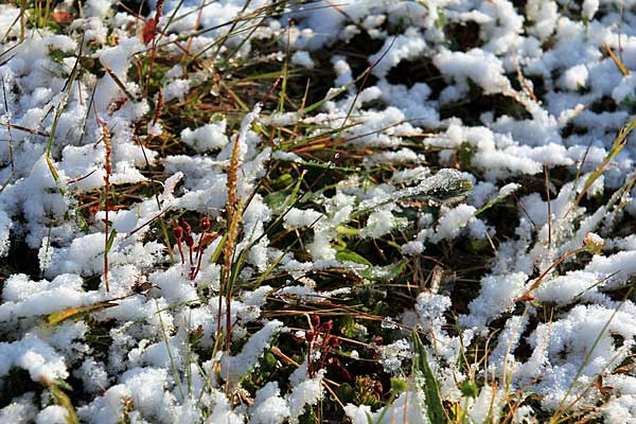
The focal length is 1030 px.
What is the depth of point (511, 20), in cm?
73.7
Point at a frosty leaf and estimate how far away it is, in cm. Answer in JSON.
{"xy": [76, 312], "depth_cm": 48.3}
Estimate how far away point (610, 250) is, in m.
0.611
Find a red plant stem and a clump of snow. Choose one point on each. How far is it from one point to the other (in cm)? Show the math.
Red plant stem: pixel (198, 257), depth ~ 53.3 cm
Clump of snow: pixel (206, 137), depth ~ 61.0 cm
Difference in the image plane ~ 6.8 cm
Depth difference = 61.0 - 53.3 = 7.7 cm
Distance = sqrt(difference in the image plane**2 + depth difference**2) = sqrt(6.8**2 + 7.7**2) = 10.3 cm
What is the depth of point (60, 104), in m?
0.573
